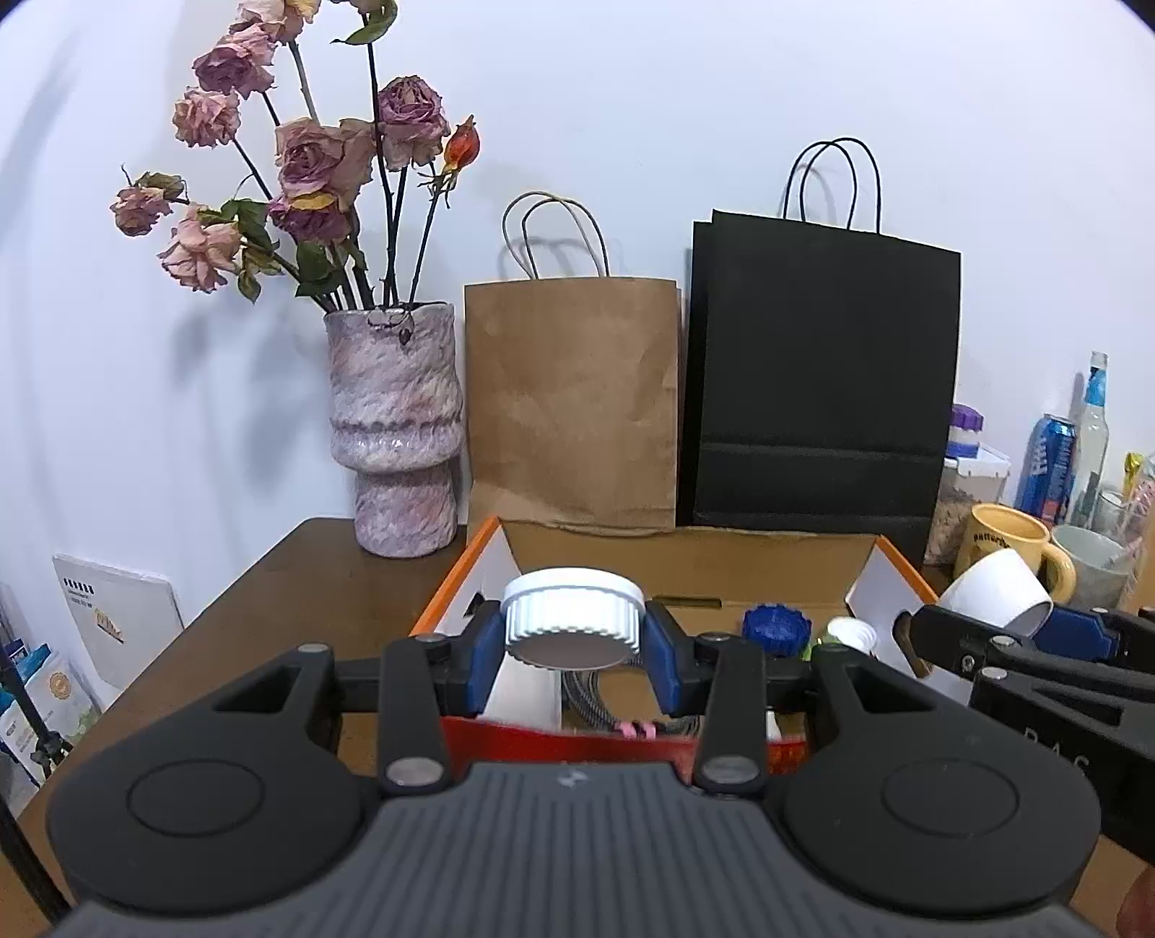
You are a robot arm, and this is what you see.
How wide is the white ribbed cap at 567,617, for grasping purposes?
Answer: Probably around 3.4 cm.
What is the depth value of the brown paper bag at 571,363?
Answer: The brown paper bag at 571,363 sits about 48.6 cm away.
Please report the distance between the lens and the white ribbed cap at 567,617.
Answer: That's 12.8 cm.
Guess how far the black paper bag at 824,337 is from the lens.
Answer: Depth: 41.6 cm.
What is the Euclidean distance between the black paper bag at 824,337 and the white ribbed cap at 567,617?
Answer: Around 39.2 cm.
